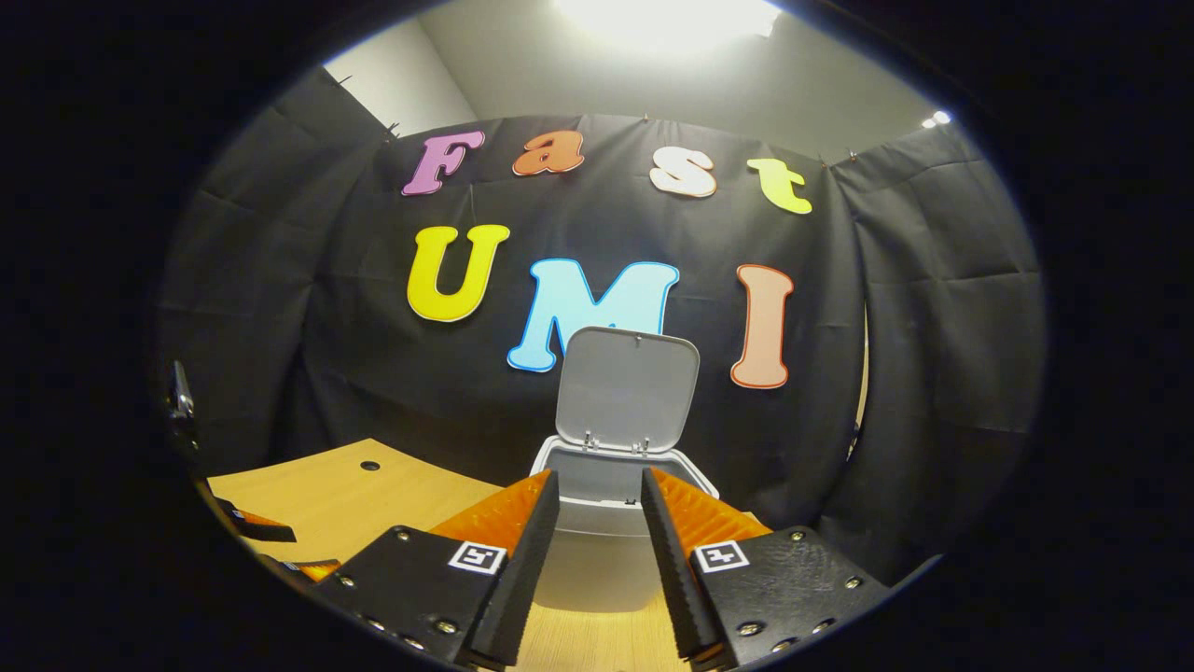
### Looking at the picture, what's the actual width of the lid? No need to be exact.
189 mm

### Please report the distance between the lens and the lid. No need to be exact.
405 mm

